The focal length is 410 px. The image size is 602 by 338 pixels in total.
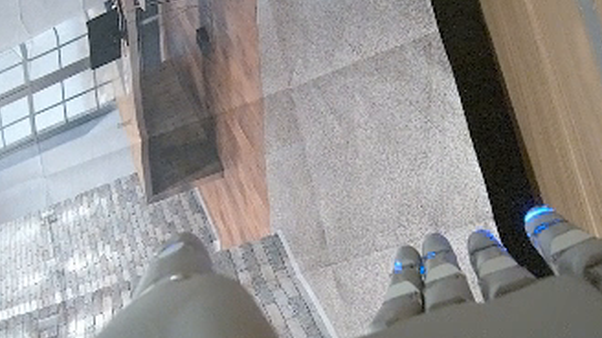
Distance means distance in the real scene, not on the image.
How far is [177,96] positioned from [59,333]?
0.351m

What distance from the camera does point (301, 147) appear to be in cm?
51.9

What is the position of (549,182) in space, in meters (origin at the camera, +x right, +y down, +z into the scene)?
(0.252, 0.013, 0.390)

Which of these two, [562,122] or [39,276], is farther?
[39,276]

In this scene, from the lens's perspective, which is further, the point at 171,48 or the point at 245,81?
the point at 171,48

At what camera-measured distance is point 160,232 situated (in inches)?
22.37

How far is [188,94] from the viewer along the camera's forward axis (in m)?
0.588

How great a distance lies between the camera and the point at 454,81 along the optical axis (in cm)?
46.9

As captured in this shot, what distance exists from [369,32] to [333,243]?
0.803 feet

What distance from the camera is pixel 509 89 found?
454mm

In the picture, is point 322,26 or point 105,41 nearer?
point 322,26

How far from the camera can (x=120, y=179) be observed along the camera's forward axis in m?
0.603

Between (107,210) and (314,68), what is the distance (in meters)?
0.346

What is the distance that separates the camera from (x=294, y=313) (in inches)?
19.21

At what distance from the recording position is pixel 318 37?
53.6 centimetres

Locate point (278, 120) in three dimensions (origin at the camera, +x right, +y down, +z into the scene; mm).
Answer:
(-27, -56, 537)

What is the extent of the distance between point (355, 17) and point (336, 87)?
0.085m

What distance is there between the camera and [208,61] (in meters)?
0.585

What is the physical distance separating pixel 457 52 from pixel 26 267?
66.9cm

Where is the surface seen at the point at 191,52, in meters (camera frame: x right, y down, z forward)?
(-0.149, -0.147, 0.596)

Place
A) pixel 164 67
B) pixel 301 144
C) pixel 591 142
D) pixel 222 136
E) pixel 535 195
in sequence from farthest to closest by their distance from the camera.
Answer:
pixel 164 67
pixel 222 136
pixel 301 144
pixel 535 195
pixel 591 142

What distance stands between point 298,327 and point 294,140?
214 millimetres

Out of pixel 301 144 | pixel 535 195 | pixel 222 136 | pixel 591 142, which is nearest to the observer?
pixel 591 142
